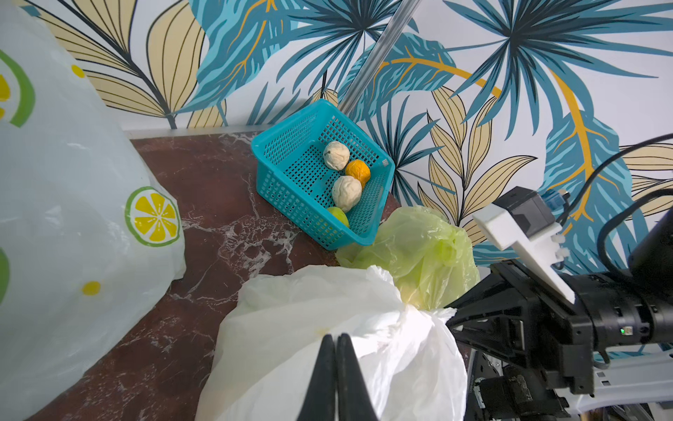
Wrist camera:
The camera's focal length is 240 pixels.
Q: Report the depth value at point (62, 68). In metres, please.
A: About 0.230 m from the camera.
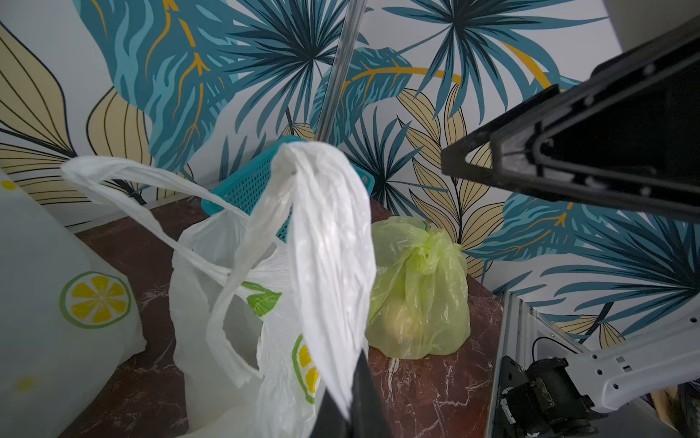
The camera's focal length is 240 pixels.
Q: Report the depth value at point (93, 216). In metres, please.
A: About 0.447 m from the camera.
